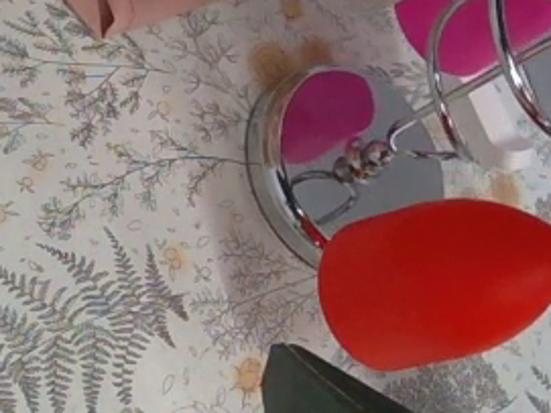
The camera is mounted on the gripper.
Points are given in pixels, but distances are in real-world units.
> I'm wondering how far the spot at pixel x=460, y=302 is from the spot at pixel x=434, y=239.
1.2 inches
> what is distance of the spot at pixel x=460, y=302 to the camera
16.2 inches
> Out of the spot at pixel x=434, y=239 and the spot at pixel x=220, y=296, which one is the farther away?
the spot at pixel x=220, y=296
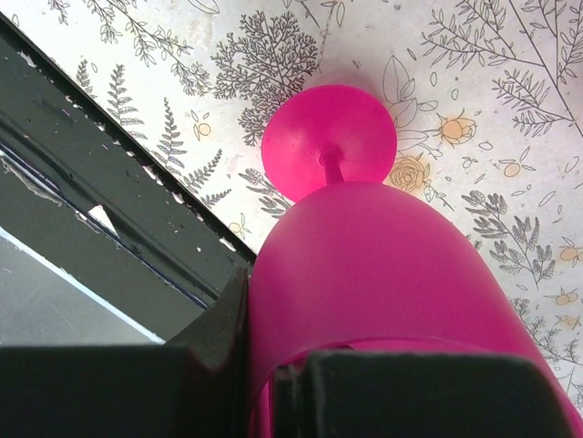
> I'm wondering how far the spot at pixel x=66, y=199 is from the spot at pixel x=104, y=201.
1.0 inches
> what is distance of the spot at pixel x=454, y=129 to the camera
9.2 inches
> Out of the spot at pixel x=384, y=95 and the spot at pixel x=66, y=199, which one is the farther away?
the spot at pixel x=66, y=199
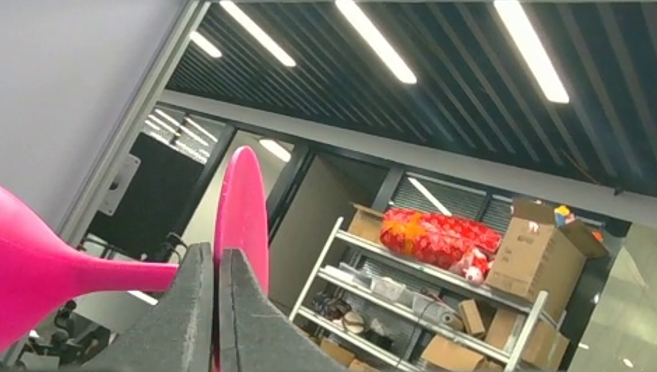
> I'm wondering how far the spot at pixel x=604, y=305 is from the spot at pixel x=150, y=77.
153.7 inches
> what is distance of the spot at pixel x=604, y=305 to the camera
162.3 inches
> Out of the spot at pixel x=345, y=288 and the spot at pixel x=150, y=77, which one is the farther away?
the spot at pixel x=345, y=288
